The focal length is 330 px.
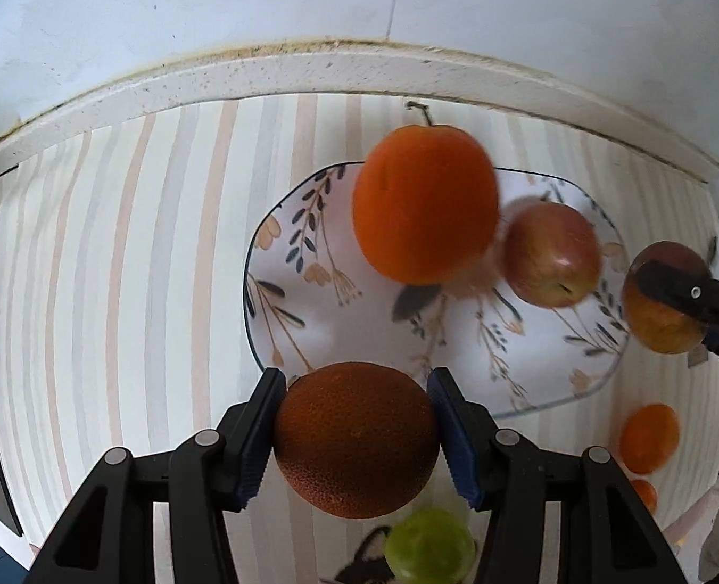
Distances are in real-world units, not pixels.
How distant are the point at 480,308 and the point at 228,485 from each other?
0.597ft

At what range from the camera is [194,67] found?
0.593 ft

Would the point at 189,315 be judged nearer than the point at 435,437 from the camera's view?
No

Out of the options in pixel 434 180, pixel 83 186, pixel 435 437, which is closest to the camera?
pixel 435 437

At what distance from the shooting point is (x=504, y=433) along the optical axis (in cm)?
7.3

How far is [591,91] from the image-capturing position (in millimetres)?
204

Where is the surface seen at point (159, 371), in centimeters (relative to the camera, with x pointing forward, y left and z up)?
(19.0, 13.7, -5.5)

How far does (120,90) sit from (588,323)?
42.0 centimetres

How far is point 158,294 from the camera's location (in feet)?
0.65

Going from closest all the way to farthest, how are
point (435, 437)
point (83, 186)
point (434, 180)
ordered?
point (435, 437), point (434, 180), point (83, 186)

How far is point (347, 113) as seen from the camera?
22.6cm

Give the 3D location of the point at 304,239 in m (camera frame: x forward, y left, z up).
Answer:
(0.196, 0.033, 0.032)

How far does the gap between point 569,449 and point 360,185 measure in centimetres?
24.8

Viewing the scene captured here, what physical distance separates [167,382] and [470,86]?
320 mm

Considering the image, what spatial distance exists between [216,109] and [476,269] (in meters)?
0.24

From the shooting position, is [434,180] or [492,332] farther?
[492,332]

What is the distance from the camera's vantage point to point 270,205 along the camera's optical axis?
0.21 meters

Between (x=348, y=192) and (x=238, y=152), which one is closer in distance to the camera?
(x=348, y=192)

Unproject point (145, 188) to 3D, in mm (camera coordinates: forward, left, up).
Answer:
(207, 167, 81)

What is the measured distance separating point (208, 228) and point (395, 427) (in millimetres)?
185

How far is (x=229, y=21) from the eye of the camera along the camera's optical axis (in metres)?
0.15

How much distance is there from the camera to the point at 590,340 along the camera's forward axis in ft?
0.66

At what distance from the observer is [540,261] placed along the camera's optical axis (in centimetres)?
15.2
